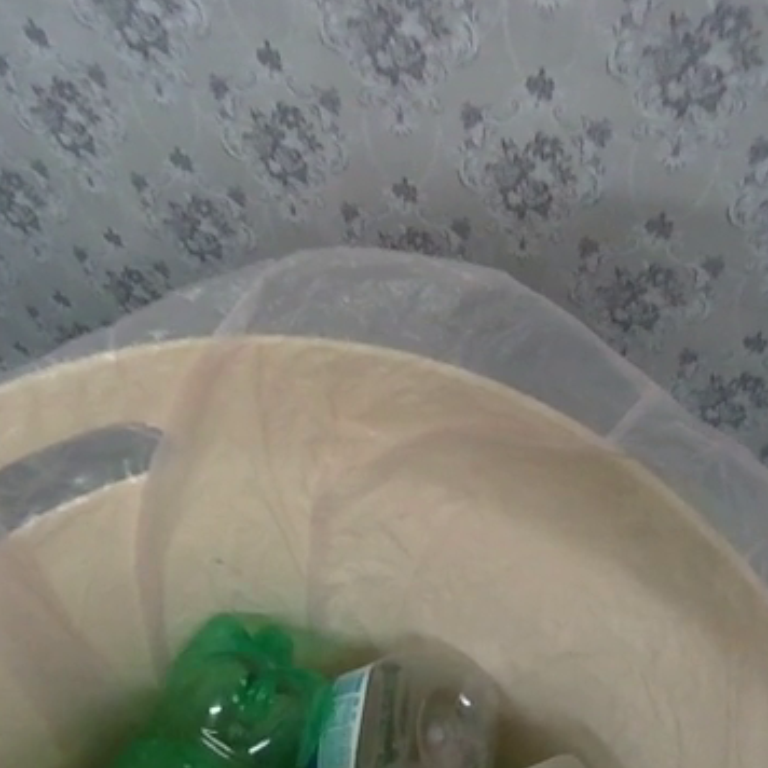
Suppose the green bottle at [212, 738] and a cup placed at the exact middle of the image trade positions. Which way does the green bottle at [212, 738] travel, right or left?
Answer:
right
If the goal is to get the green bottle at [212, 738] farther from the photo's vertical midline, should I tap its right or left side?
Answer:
right
